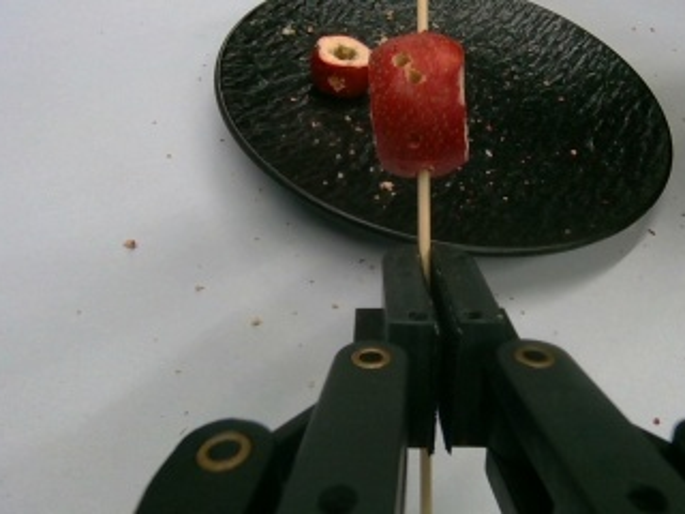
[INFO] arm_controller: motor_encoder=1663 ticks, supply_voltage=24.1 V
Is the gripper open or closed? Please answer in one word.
Closed
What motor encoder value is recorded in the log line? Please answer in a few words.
1663 ticks
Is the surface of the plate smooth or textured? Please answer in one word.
Textured
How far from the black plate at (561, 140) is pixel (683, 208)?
6.5 centimetres
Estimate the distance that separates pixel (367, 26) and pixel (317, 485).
25.4 centimetres
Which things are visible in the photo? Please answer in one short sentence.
The photo shows a gripper holding a thin wooden stick with a red piece on it, a smaller red piece, a black plate and scattered crumbs on a pale surface.
